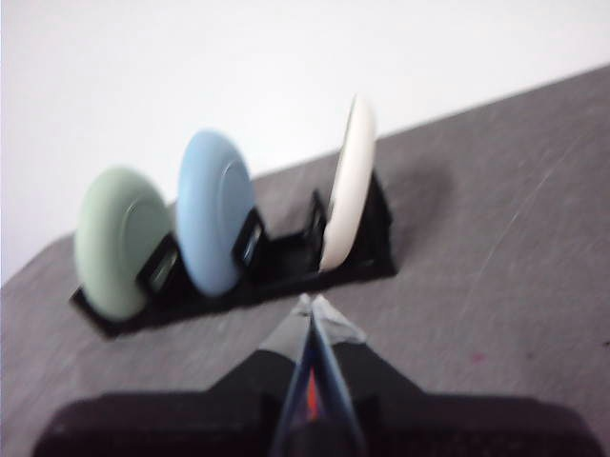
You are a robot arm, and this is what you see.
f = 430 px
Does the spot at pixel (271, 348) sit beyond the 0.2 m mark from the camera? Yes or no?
No
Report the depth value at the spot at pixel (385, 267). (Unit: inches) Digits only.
18.0
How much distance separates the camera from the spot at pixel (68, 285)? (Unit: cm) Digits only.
77.4
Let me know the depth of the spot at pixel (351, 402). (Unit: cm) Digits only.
7.7
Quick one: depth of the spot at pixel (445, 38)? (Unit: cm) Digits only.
66.6
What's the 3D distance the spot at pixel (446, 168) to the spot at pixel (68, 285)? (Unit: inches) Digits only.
26.5
